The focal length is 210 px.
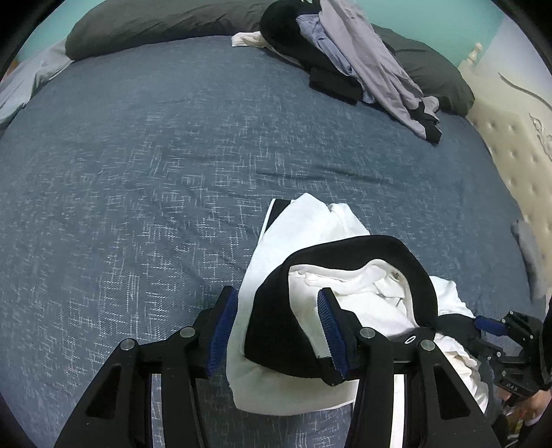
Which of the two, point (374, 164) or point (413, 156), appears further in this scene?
point (413, 156)

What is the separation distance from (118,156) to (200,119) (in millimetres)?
121

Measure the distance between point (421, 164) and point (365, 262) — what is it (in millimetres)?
338

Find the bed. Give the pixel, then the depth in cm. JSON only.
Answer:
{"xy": [172, 155], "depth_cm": 21.0}

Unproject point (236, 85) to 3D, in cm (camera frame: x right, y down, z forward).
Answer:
(-7.3, -26.3, 30.5)

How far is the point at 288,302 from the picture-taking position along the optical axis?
12.1 cm

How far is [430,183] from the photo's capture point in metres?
0.32

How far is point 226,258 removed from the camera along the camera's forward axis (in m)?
0.18

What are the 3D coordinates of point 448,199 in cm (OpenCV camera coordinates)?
(34.5, -7.2, 32.4)

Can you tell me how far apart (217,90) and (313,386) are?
40.3 cm

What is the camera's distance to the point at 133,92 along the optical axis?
0.26 meters

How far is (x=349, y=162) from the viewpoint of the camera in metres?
0.27

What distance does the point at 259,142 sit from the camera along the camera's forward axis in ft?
0.81

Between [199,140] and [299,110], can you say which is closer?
[199,140]

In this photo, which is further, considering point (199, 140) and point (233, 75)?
point (233, 75)

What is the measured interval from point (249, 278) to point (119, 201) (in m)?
0.15

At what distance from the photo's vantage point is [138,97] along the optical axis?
25.1cm

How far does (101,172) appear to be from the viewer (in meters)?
0.18
